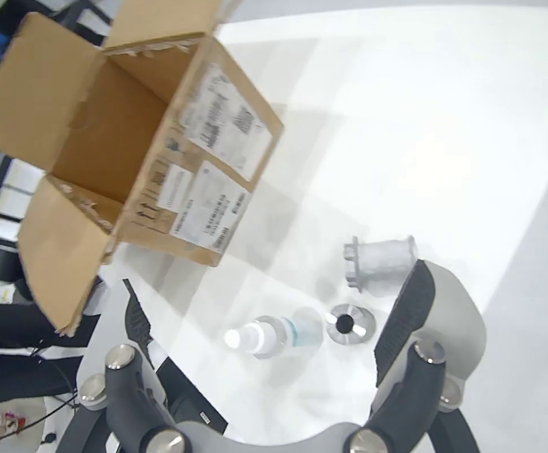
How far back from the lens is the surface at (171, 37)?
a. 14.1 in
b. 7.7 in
a
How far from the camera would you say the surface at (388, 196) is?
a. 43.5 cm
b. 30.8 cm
b
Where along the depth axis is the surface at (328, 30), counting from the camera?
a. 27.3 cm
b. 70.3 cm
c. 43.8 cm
c
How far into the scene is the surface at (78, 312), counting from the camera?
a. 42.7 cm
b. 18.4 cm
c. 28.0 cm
c
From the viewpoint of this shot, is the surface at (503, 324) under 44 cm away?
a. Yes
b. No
a
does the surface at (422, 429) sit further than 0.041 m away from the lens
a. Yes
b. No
a
